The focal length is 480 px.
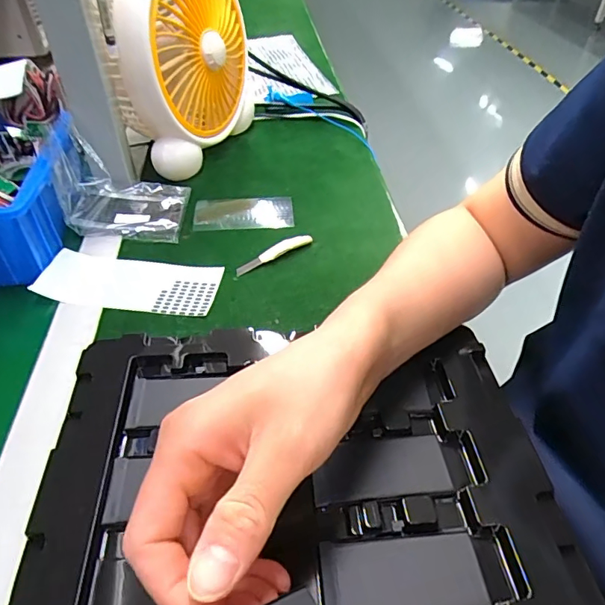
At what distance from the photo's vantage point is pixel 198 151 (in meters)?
0.575

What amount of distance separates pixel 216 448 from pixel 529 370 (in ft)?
0.909

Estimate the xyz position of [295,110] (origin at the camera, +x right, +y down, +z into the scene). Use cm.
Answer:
(-1.1, -28.8, 71.5)

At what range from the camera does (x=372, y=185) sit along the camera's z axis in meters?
0.570

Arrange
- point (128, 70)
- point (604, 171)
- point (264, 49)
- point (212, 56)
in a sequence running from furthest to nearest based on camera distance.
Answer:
point (264, 49) > point (212, 56) > point (128, 70) > point (604, 171)

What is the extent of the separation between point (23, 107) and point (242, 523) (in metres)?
0.503

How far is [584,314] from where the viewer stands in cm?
28.1

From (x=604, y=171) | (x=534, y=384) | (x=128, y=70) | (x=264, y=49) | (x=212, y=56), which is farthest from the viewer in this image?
(x=264, y=49)

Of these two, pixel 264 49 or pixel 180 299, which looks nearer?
pixel 180 299

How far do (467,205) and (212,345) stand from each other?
0.752 ft

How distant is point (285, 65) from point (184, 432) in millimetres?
868

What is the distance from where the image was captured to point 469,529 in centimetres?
25.3

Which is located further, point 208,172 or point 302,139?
point 302,139

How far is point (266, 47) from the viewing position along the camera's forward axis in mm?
936

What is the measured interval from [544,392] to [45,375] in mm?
370

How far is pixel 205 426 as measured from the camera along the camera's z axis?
184mm

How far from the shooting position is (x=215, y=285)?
442mm

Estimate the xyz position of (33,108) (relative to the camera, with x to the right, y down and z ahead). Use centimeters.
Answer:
(-27.8, -20.0, 49.4)

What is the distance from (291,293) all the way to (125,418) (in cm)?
19.1

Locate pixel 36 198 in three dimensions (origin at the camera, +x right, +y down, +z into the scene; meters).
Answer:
(-0.236, -0.093, 0.424)

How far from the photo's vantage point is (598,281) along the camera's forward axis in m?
0.268

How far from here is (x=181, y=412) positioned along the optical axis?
0.621ft

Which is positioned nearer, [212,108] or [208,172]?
[208,172]
